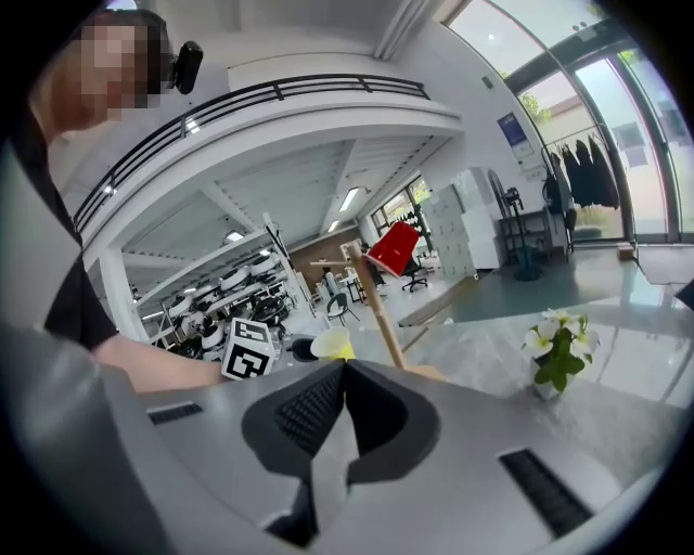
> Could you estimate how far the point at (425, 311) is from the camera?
About 231.4 cm.
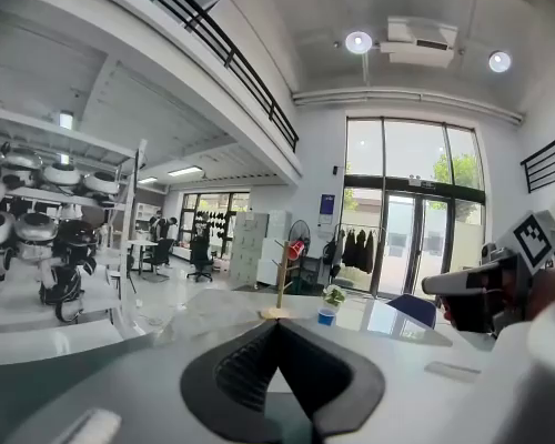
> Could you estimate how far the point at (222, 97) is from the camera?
About 167.1 cm.
